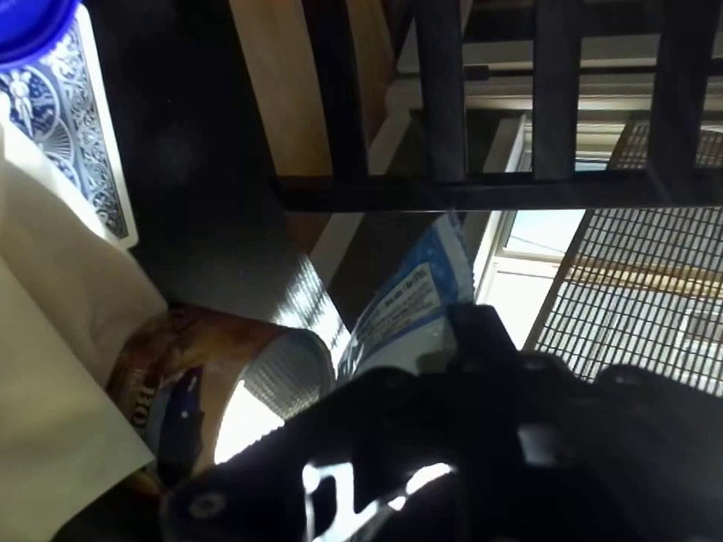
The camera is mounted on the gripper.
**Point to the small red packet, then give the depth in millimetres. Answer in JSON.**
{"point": null, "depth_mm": null}

